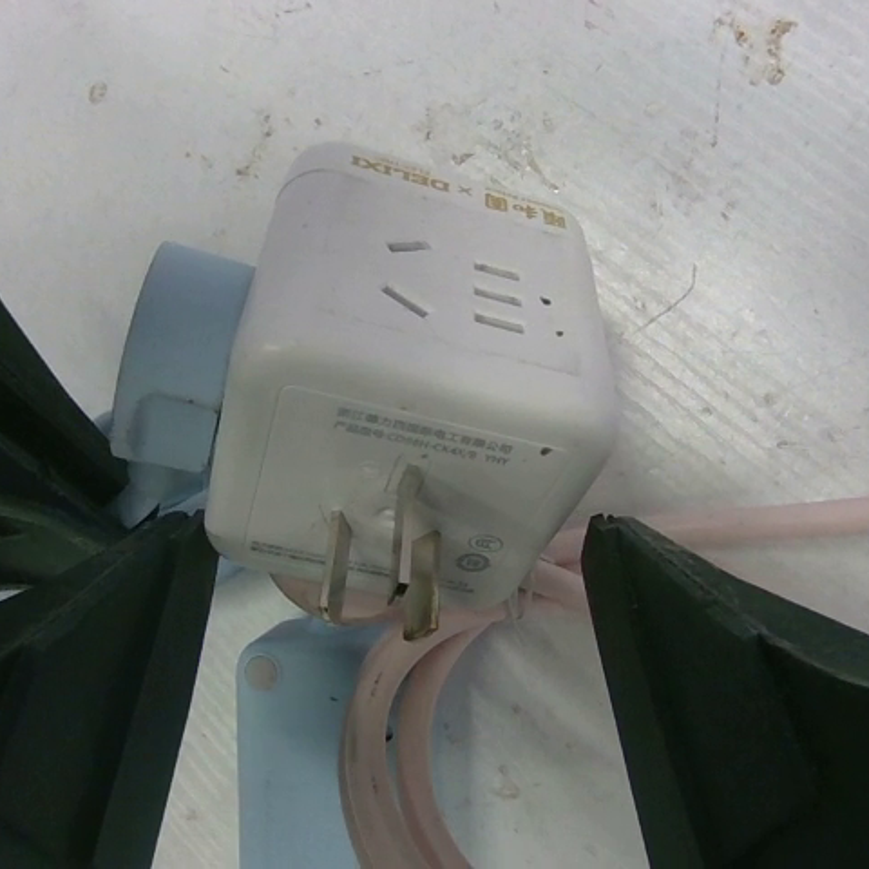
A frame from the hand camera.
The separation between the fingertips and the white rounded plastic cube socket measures five centimetres.
